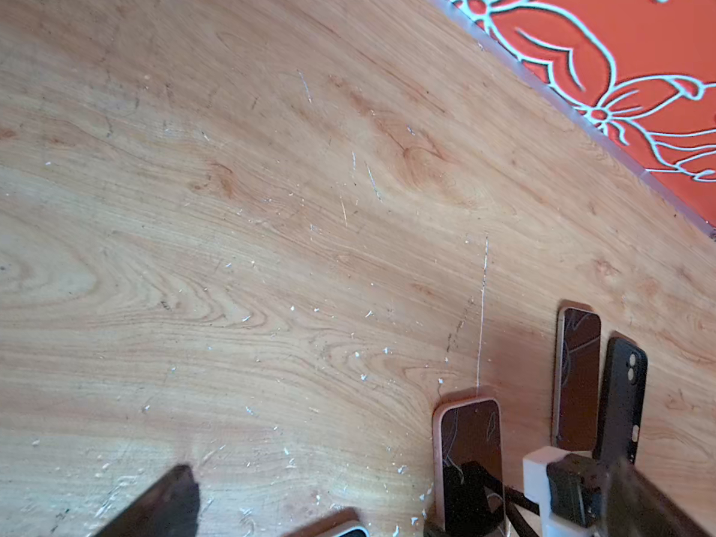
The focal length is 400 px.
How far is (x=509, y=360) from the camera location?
0.405 m

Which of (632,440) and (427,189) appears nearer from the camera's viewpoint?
(427,189)

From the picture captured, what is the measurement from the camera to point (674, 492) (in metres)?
0.532

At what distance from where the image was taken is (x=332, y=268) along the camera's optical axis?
323 mm

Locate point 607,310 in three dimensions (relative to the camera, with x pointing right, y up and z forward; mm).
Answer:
(319, -50, 489)

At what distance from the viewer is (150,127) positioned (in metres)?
0.273

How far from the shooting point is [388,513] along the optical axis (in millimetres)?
330

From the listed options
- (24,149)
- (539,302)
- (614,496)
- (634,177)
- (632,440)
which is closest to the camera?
(614,496)

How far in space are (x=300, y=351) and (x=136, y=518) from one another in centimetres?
23.1

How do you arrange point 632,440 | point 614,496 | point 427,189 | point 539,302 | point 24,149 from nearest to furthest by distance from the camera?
point 614,496
point 24,149
point 427,189
point 539,302
point 632,440

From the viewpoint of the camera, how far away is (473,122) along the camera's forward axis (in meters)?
0.405

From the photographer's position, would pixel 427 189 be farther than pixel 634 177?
No

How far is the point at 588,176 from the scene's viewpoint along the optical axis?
0.492 metres

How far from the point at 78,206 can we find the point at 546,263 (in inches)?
16.68

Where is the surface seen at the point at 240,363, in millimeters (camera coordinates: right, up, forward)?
(-78, -60, 288)

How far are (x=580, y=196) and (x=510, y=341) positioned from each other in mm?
210

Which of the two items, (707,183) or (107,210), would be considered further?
(707,183)

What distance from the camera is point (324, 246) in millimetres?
322

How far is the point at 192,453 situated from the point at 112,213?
0.148 metres

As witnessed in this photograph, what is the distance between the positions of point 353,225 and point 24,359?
215 mm

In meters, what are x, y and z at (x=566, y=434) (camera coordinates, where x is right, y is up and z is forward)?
(0.229, -0.170, 0.428)

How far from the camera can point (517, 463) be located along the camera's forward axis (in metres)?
0.400

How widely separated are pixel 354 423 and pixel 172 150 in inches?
8.92
